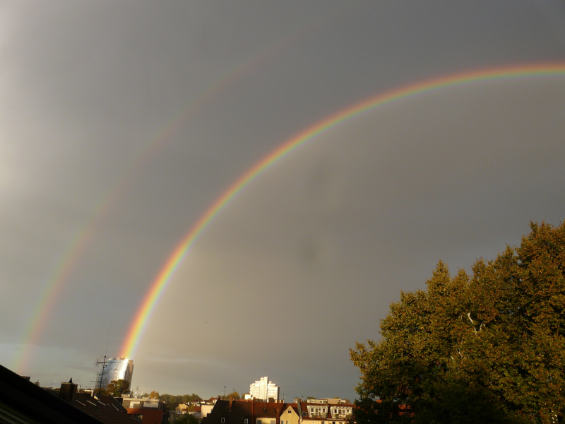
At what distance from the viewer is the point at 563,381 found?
22578 mm

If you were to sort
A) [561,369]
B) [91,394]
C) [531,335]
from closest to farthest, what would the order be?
[561,369]
[531,335]
[91,394]

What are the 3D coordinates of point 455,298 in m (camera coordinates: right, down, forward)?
(13.18, 6.58, 30.28)

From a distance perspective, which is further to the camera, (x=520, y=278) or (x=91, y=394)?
(x=91, y=394)

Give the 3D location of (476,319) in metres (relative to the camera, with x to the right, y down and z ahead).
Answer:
(15.02, 8.29, 30.86)

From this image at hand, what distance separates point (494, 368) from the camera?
26594 millimetres

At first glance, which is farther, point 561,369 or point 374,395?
point 374,395

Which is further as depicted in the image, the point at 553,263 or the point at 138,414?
the point at 138,414

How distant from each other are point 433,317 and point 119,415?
96.9ft

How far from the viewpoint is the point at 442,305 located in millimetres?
31578

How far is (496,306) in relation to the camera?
2866cm

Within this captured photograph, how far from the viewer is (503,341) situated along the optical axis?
2672cm

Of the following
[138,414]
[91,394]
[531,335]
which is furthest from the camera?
[138,414]

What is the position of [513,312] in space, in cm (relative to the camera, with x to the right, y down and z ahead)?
(1708, 745, 2950)

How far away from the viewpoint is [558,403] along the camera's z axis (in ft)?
75.1

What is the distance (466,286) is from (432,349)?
18.7 feet

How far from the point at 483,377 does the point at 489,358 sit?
141 cm

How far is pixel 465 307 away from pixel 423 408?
8.03 metres

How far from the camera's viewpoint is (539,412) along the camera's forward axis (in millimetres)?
24109

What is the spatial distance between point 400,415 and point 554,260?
16268 mm

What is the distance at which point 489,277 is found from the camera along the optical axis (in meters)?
29.7

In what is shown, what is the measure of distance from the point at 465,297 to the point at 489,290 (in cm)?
177

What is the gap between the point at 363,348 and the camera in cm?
3478
